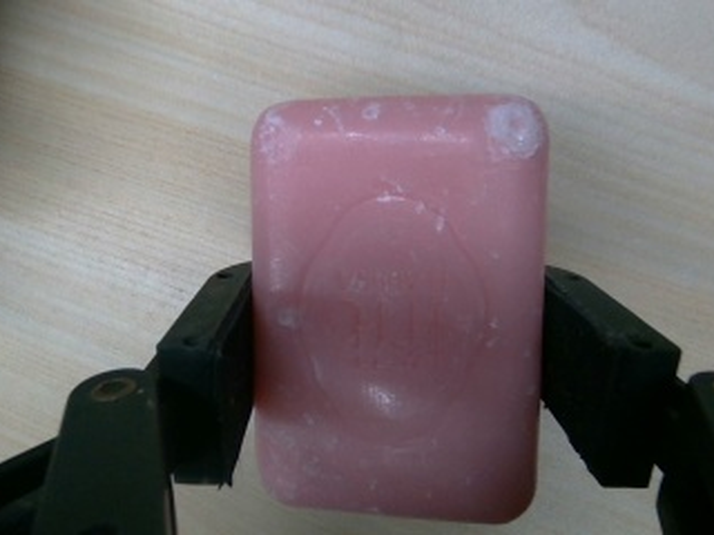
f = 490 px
point-to-point distance the spot at (x=558, y=446)–the pink soap bar at (x=398, y=306) ... 9 cm
viewer distance to the spot at (x=322, y=473) ... 9 cm
the pink soap bar at (x=398, y=306) depth (from camera) ... 8 cm
the spot at (x=442, y=375) depth from viewpoint ... 8 cm
the spot at (x=371, y=25) minus the spot at (x=264, y=346) depth ... 4 cm
